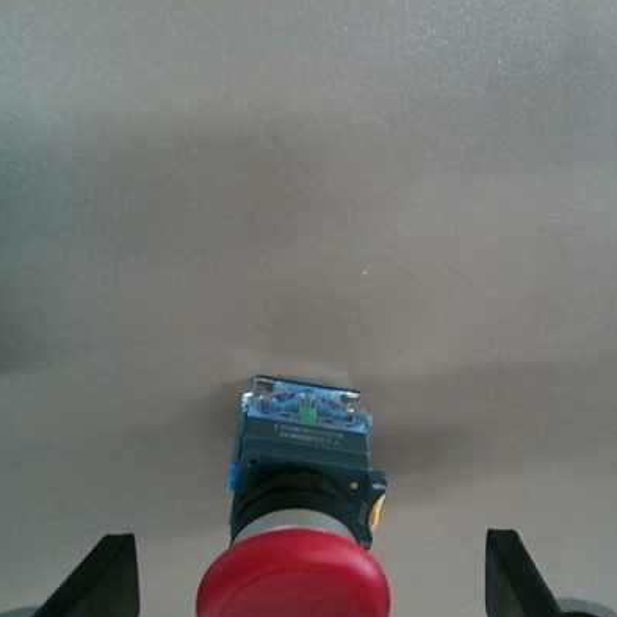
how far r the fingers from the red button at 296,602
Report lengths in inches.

About 1.9 inches.

